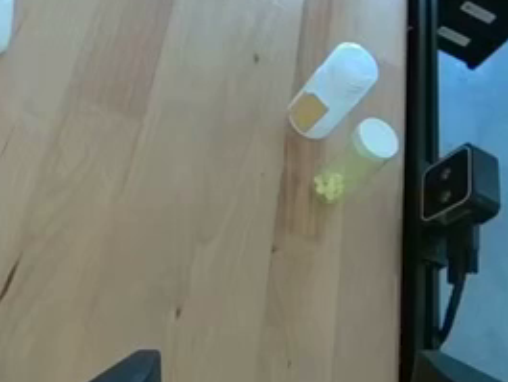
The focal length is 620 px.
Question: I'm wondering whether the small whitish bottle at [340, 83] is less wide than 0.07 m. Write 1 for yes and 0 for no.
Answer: 1

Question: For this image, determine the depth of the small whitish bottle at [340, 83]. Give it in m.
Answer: Approx. 0.379 m

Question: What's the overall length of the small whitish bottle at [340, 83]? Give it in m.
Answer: Approx. 0.067 m

